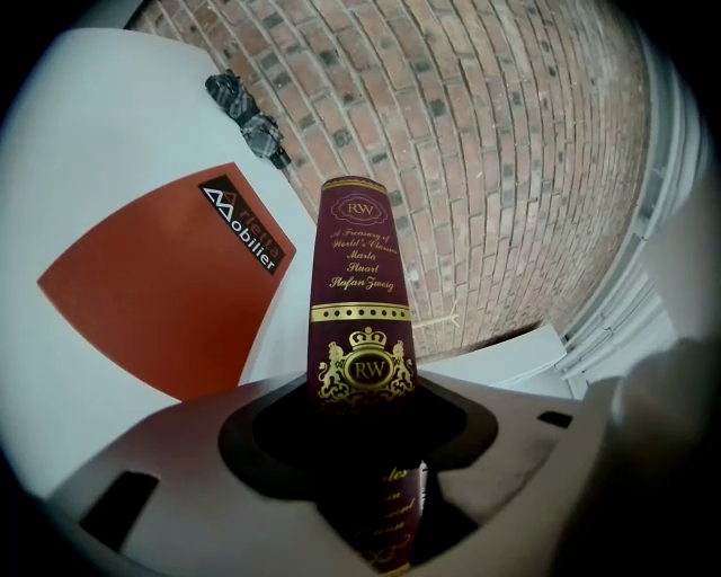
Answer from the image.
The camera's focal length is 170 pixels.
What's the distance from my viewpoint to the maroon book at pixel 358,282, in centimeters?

9.3

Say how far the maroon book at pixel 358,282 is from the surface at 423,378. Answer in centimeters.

7.0

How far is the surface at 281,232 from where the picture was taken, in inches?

9.8

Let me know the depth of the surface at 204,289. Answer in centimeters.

12.1

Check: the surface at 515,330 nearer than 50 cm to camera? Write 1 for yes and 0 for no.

0

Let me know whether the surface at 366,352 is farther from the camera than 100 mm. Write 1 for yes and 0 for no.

0

